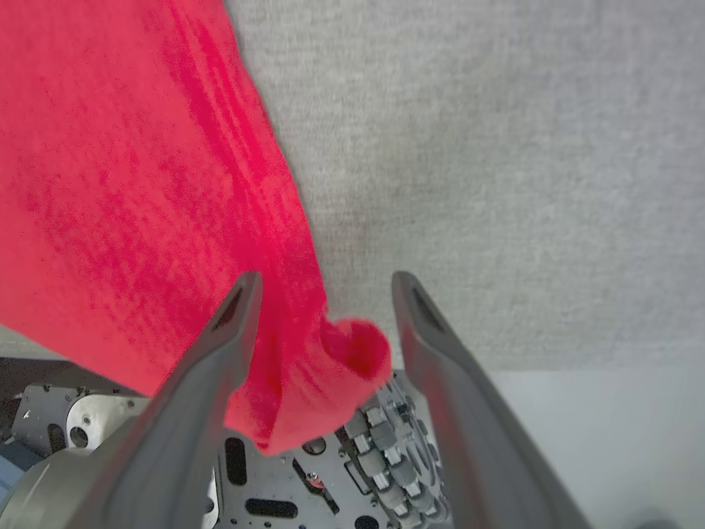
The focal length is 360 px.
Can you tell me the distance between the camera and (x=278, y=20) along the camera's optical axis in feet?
0.331

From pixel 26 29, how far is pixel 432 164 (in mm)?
136

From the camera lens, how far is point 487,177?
0.114 metres

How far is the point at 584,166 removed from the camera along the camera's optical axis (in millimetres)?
112

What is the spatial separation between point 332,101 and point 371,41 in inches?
0.78

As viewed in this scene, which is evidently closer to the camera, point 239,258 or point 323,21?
point 323,21

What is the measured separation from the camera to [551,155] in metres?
0.111

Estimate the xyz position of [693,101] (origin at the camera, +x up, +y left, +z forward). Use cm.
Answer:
(4.7, -9.8, 10.5)

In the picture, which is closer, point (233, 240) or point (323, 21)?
point (323, 21)

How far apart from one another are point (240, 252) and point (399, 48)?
0.081 meters

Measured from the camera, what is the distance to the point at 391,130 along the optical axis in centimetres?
11.1

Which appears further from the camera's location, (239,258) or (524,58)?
(239,258)

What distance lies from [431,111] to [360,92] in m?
0.022

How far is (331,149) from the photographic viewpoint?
113 mm

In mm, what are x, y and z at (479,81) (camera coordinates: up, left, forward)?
(53, -36, 105)

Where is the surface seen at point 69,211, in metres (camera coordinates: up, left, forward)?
(0.019, 0.098, 0.114)

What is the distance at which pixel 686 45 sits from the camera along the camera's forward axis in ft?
0.329

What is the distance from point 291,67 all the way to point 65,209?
0.300 ft

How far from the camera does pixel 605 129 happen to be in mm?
108

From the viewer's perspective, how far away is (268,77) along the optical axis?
0.344ft
